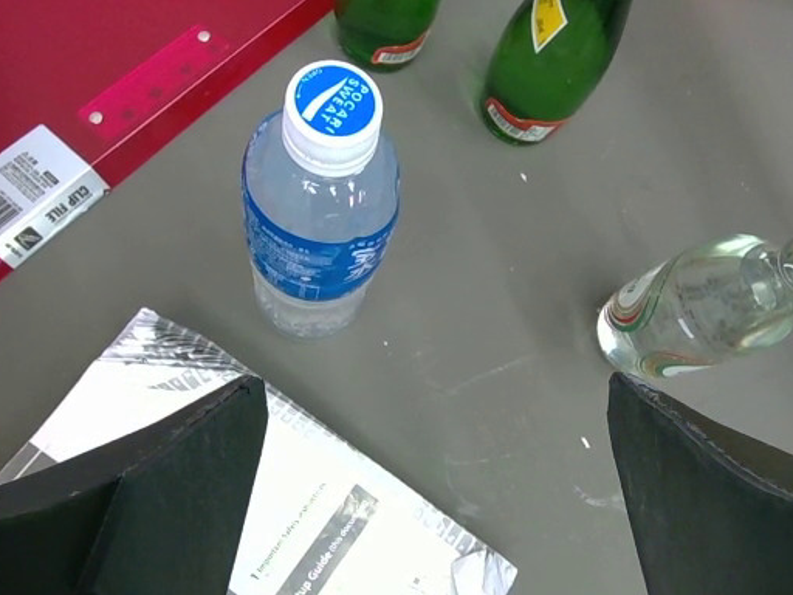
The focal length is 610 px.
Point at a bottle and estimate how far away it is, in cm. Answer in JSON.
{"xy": [321, 166], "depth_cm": 18.9}
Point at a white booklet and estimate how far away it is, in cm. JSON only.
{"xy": [358, 584], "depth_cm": 32.8}
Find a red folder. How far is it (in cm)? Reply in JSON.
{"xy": [79, 50], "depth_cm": 37.2}
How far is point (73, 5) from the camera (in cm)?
38.1
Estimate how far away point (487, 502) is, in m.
0.366
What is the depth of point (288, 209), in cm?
21.0
